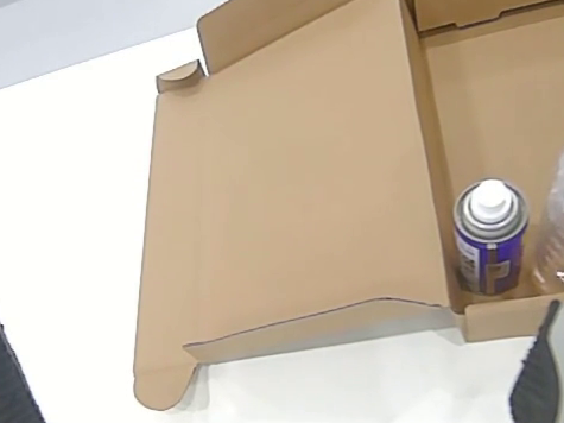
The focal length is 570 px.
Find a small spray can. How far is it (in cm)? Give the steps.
Pixel: (490, 215)
Endpoints: (456, 237), (524, 237)
Apparent span = 524 − 456 = 68 px
Real span ≈ 4.1 cm
Depth = focal length × real span ÷ apparent span = 570 × 4.1 ÷ 68 = 34.4 cm
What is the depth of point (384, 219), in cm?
41.3
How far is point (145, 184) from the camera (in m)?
0.567
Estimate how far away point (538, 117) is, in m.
0.465
